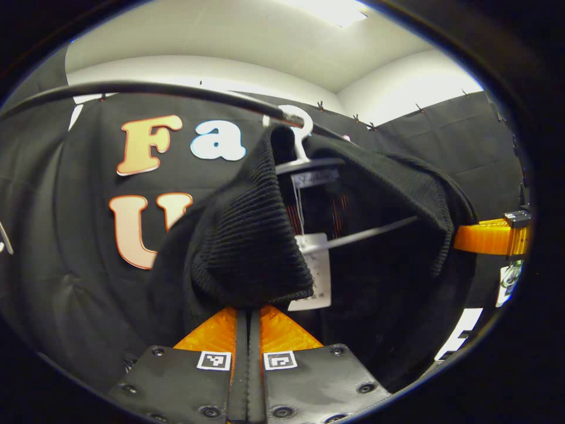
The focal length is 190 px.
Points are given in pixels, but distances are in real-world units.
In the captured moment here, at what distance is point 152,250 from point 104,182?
1.155 ft

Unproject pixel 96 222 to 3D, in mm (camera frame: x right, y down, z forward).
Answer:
(-656, 42, 424)

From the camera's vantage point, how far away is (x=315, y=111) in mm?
925

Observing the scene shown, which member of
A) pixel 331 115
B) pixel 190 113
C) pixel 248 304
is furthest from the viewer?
pixel 331 115

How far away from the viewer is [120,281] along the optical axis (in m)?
0.447

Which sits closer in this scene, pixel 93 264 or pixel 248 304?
pixel 248 304

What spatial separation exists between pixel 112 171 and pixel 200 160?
0.359 m

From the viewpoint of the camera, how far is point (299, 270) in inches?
3.91

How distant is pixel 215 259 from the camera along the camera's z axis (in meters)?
0.107

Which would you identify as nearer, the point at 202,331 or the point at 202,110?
the point at 202,331

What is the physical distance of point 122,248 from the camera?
1.512 ft

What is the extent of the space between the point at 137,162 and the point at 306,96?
83.47 inches

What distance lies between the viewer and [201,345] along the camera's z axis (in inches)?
2.63

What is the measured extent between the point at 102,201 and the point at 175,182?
0.306 metres

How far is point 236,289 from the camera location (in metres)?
0.106

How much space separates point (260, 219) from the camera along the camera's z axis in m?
0.097

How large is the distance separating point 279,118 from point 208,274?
211 mm

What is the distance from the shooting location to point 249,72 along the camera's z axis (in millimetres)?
1578

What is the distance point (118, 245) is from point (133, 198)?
0.204 metres

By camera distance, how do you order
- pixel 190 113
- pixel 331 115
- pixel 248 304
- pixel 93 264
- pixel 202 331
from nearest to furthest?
pixel 202 331 < pixel 248 304 < pixel 93 264 < pixel 190 113 < pixel 331 115

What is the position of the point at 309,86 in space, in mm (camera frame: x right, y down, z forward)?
(450, -1844, 1949)

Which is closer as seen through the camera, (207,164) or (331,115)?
(207,164)

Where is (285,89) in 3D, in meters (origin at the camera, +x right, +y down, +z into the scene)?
(0.120, -1.611, 1.761)
